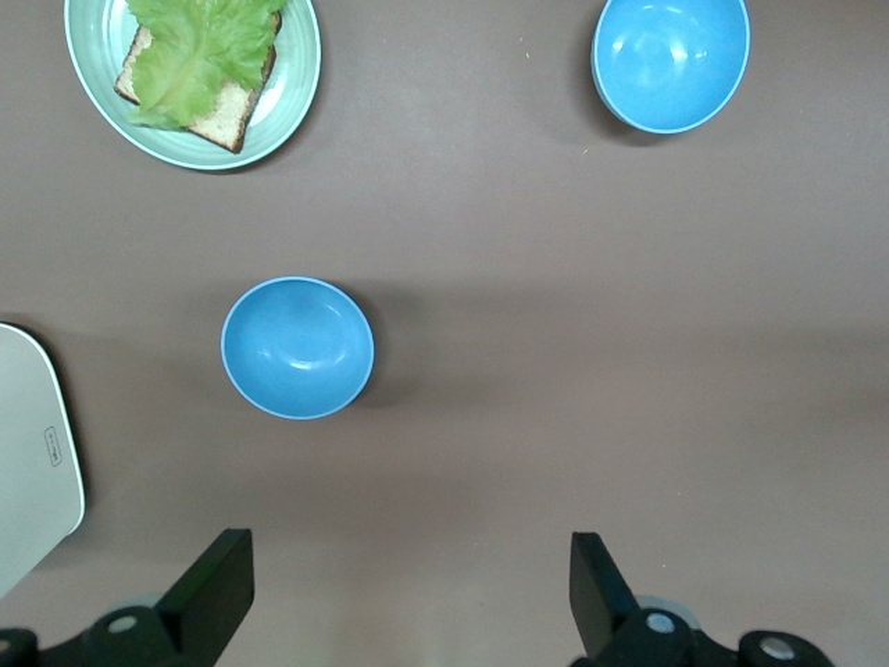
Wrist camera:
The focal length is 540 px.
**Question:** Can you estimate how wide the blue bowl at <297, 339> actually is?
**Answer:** 134 millimetres.

